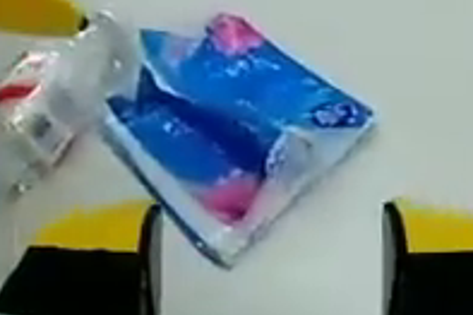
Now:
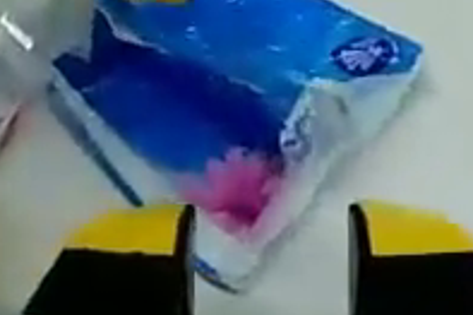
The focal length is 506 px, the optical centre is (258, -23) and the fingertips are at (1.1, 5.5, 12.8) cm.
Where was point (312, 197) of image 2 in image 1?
[286, 205]
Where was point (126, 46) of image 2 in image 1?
[163, 94]
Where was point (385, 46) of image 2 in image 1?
[347, 110]
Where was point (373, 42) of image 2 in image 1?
[339, 105]
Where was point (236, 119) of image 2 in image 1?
[239, 150]
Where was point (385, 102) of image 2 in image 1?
[340, 146]
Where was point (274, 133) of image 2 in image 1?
[263, 161]
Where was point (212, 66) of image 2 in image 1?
[227, 113]
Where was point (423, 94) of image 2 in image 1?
[372, 144]
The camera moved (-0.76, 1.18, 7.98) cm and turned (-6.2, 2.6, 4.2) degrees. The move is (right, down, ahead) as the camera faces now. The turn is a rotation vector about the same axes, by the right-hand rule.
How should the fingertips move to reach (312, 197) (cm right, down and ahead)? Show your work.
Same point in image 1: (286, 205)
Lens distortion: too large to triangulate
Estimated depth: about 14.3 cm
Right of the camera: about 1.6 cm
Down from the camera: about 6.7 cm
Offset = (right, down, depth) - fingertips = (1.6, 6.7, 14.3) - (1.1, 5.5, 12.8) = (0.5, 1.2, 1.5) cm
Would the fingertips close on that exact spot? no
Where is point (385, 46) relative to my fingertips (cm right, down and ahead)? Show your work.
Same point in image 1: (347, 110)
Lens distortion: small
Without the rotation = (347, 110) rotated by (6.2, -2.6, -4.2) degrees = (329, 46)
Shift in x = 329 - 385 = -56 px
Pixels from centre = 329 - 258 = 71 px
Depth = (focal length * move right - pixels from centre * move ahead) / shift = (506 * (-0.76) - 71 * 7.98) / (-56) = (-384.56 - 566.58) / (-56) = -951.14 / (-56) = 17.0 cm
Right of the camera: about 4.4 cm
Down from the camera: about 2.4 cm
Offset = (right, down, depth) - fingertips = (4.4, 2.4, 17.0) - (1.1, 5.5, 12.8) = (3.3, -3.1, 4.2) cm
Would the fingertips close on that exact spot? no
